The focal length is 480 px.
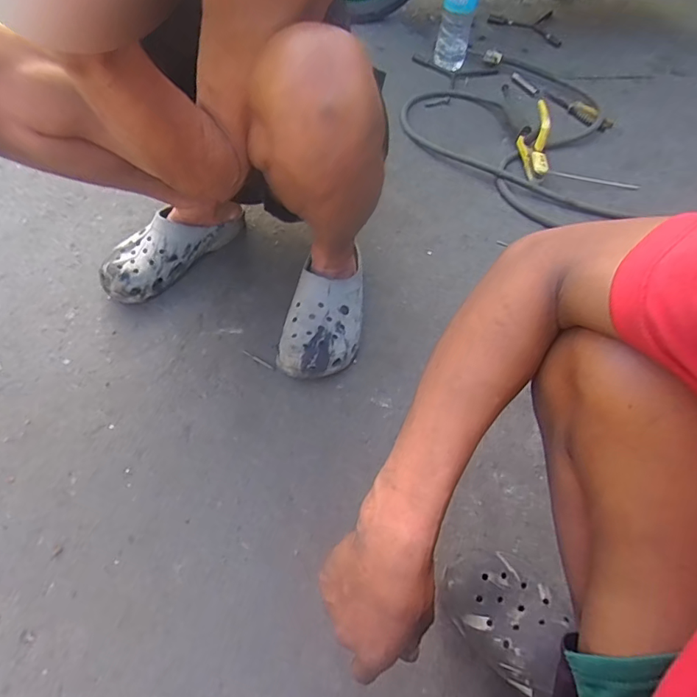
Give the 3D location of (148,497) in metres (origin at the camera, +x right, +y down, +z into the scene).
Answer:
(-0.253, 0.189, 0.616)

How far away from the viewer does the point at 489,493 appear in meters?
0.64

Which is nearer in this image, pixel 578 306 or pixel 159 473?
pixel 578 306

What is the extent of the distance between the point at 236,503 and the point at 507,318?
1.460ft

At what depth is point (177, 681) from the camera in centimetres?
51.1

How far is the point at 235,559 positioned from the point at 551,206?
2.951 ft

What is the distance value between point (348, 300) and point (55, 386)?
1.459 ft

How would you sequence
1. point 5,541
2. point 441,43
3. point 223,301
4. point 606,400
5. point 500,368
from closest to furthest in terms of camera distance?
point 606,400 → point 500,368 → point 5,541 → point 223,301 → point 441,43

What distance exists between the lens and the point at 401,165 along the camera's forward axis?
1.04 metres

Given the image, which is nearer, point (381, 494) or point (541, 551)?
point (381, 494)

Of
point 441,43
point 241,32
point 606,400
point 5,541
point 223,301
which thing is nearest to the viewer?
point 606,400

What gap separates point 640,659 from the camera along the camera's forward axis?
0.30 metres

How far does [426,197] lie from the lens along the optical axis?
1020 mm

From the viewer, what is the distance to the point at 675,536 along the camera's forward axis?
0.919 ft

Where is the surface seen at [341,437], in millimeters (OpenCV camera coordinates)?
(-10, 124, 677)

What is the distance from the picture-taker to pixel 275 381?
71.9 centimetres

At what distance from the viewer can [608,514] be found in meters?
0.30

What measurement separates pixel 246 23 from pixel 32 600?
631 millimetres

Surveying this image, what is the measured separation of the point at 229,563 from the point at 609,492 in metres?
0.45

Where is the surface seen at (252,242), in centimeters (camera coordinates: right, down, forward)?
(-17.8, -19.7, 89.6)

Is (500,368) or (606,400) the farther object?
(500,368)

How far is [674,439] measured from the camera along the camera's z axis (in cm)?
26.6

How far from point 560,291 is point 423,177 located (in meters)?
0.82
